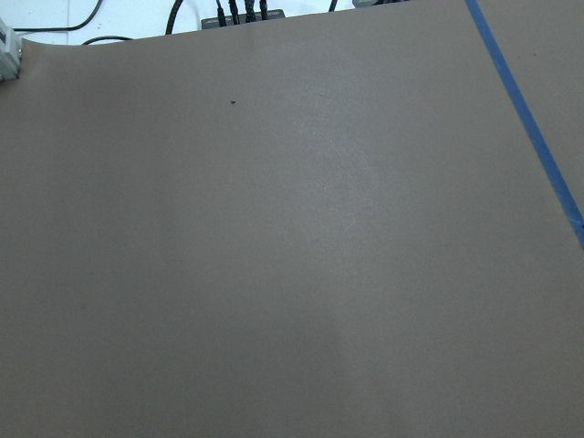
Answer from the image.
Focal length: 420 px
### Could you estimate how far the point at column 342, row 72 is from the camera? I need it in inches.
Approx. 13.3 in

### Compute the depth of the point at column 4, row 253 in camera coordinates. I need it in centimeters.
Approx. 27.4 cm

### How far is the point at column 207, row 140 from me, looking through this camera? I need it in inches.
Approx. 12.2 in

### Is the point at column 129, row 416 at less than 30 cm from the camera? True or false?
True

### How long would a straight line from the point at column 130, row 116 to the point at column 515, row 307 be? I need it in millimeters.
Approx. 297 mm

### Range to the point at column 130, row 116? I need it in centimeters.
Approx. 31.8 cm

